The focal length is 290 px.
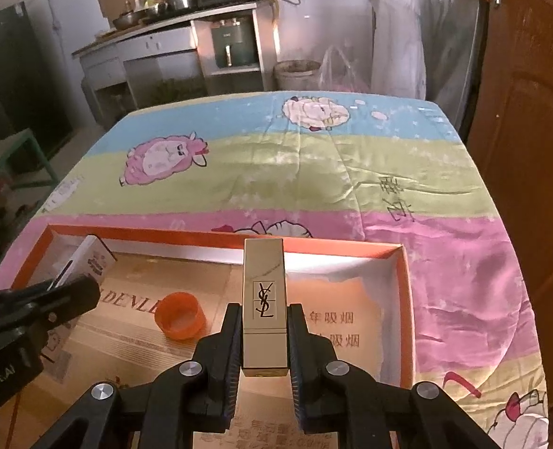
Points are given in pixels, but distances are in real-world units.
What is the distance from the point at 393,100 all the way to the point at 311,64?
1476 millimetres

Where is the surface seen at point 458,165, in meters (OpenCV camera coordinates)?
(0.196, -0.065, 0.266)

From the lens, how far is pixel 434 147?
0.290m

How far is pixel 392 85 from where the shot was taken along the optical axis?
106.9 centimetres

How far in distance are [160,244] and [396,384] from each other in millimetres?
178

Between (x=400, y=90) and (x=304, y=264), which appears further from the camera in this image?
(x=400, y=90)

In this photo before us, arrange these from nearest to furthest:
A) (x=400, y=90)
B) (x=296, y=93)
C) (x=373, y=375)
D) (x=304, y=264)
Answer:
(x=373, y=375), (x=304, y=264), (x=296, y=93), (x=400, y=90)

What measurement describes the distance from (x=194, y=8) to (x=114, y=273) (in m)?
1.496

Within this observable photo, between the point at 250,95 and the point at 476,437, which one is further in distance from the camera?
the point at 250,95

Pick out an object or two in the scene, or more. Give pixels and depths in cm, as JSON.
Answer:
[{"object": "gold lipstick case", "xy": [264, 287], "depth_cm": 11.7}, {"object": "small white carton", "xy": [92, 261], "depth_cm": 14.3}, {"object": "orange cap", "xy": [180, 316], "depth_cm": 17.1}]

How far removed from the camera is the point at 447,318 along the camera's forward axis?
0.521 ft

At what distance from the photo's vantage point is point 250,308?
111 mm

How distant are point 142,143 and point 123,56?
145.3cm

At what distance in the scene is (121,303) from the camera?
0.608ft

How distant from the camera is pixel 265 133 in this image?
1.077 feet

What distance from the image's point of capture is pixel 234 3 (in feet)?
3.542

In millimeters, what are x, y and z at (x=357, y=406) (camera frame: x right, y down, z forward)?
(21, 45, 61)

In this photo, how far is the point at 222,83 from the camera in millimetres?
1494
